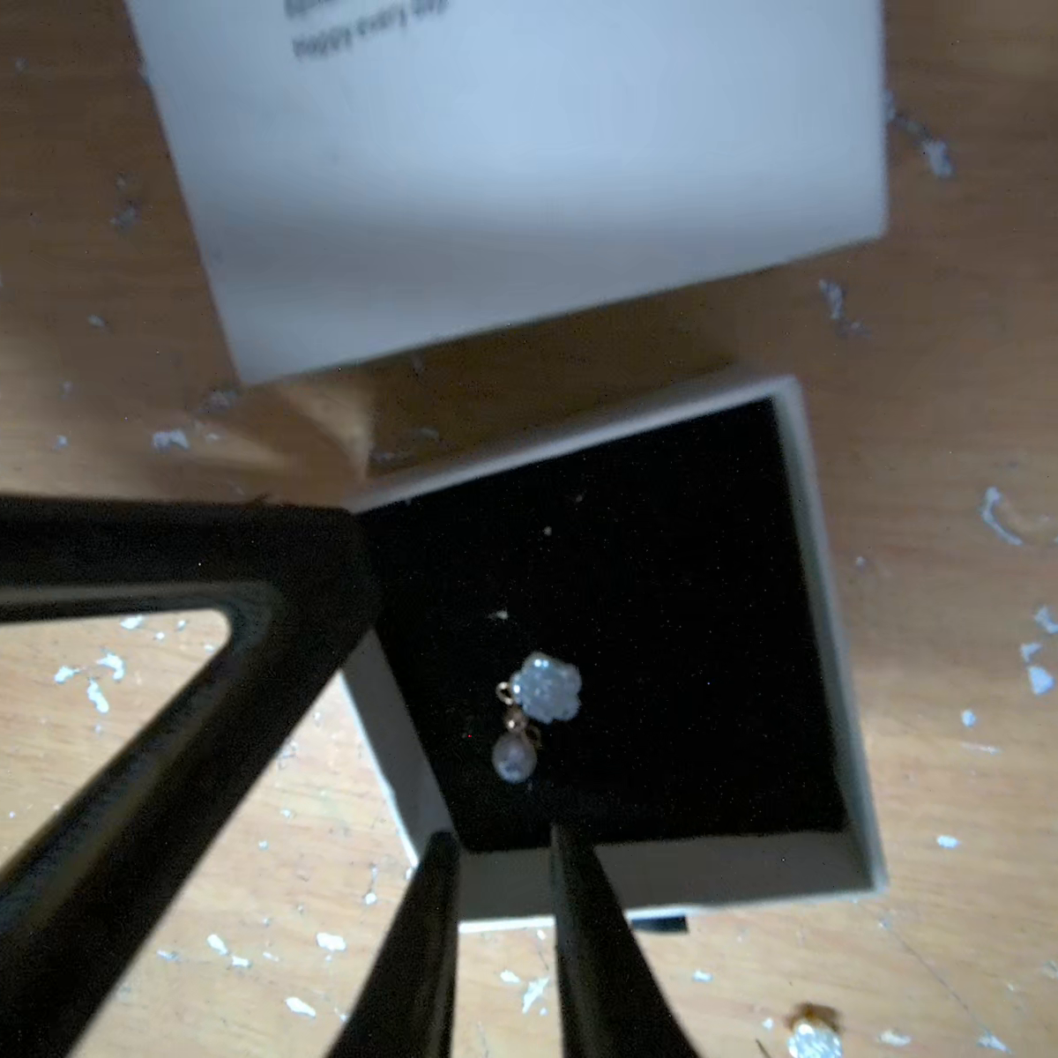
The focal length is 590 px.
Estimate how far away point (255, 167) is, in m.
0.071
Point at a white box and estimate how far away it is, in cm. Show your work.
Position in the image: (448, 167)
Edge pixels: (182, 191), (885, 191)
Span in the image = 885 − 182 = 703 px
Physical span ≈ 8.0 cm
Distance = focal length × physical span ÷ span in the image = 590 × 8.0 ÷ 703 = 6.7 cm
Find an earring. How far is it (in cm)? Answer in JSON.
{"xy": [542, 707], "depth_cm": 10.3}
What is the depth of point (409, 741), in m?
0.107
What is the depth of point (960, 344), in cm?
9.2
